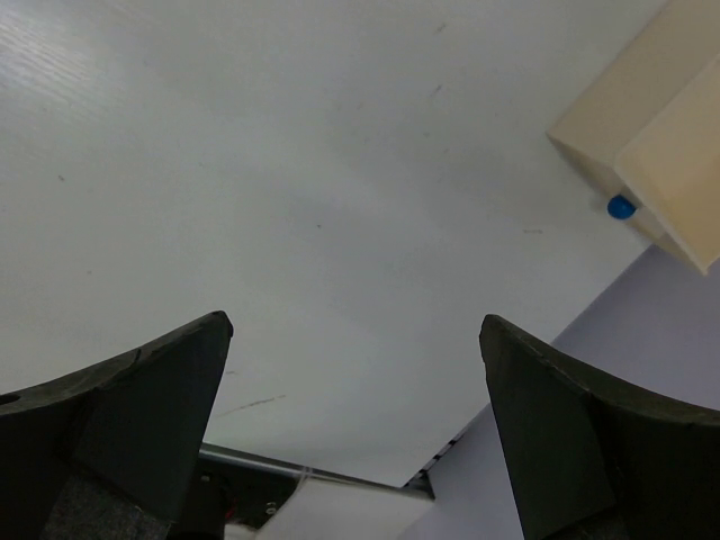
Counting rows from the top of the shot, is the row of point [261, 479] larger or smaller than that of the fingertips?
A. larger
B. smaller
A
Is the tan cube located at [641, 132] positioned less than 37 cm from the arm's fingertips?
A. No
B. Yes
B
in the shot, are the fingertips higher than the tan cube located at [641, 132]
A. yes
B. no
B
